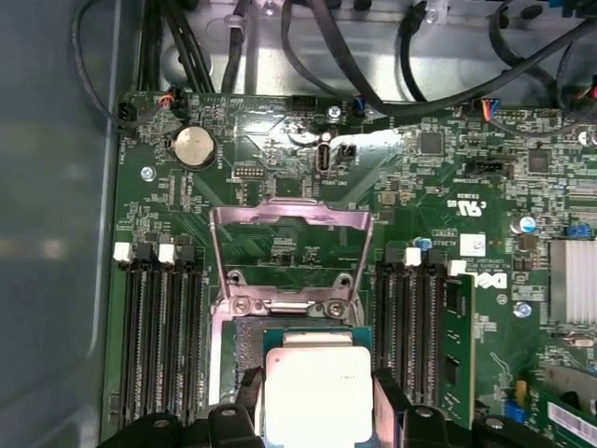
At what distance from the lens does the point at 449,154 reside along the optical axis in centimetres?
19.4

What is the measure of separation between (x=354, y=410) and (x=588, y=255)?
14.2cm

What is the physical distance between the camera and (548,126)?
0.196 metres

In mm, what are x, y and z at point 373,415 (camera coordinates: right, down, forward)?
(30, 74, 145)

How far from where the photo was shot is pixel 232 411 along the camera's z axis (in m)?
0.105

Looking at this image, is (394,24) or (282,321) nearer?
(282,321)

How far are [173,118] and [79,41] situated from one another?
0.052m

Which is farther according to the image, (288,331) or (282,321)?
(282,321)

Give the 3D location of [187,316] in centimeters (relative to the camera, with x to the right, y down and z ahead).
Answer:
(-5.4, 4.4, 18.3)

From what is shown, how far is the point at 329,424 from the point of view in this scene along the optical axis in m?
0.142

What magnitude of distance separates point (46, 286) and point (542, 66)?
25.8cm

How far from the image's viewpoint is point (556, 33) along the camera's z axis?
0.214 metres

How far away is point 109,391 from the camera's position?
181 mm

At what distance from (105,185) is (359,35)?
6.32 inches

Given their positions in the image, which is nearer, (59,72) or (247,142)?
(59,72)

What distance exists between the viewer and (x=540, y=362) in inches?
7.42

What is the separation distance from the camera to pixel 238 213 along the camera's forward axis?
137mm

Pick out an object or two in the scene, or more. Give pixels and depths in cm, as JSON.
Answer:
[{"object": "raised load plate", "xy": [290, 246], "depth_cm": 18.9}]
